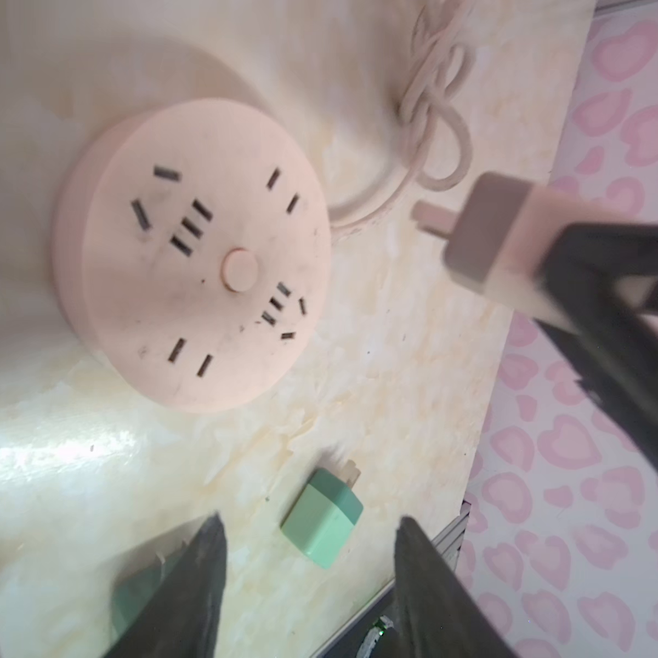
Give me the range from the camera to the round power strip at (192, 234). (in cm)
The camera is 11.4 cm from the round power strip at (192, 234).
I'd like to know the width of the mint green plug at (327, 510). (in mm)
Probably around 42 mm.
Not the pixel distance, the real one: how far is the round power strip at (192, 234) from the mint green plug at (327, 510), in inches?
Around 7.1 in, point to point.
